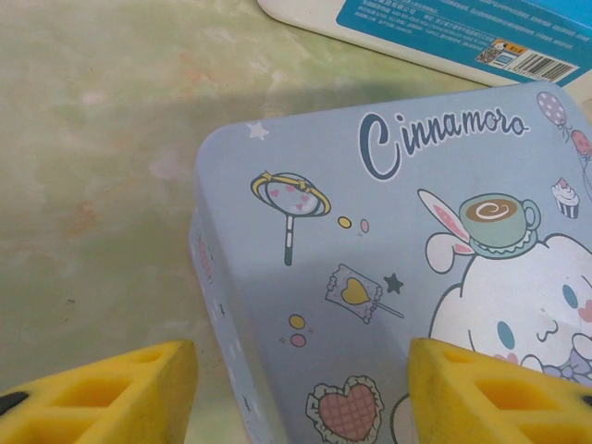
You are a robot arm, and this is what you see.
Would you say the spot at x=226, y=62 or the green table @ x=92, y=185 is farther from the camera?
the spot at x=226, y=62

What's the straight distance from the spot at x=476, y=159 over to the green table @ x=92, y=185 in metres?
0.153 meters

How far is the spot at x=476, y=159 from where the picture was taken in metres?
0.129 meters

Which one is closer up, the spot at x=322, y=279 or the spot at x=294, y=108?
the spot at x=322, y=279

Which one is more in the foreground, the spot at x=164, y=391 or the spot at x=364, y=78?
the spot at x=164, y=391

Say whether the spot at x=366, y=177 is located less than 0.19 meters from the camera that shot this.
yes

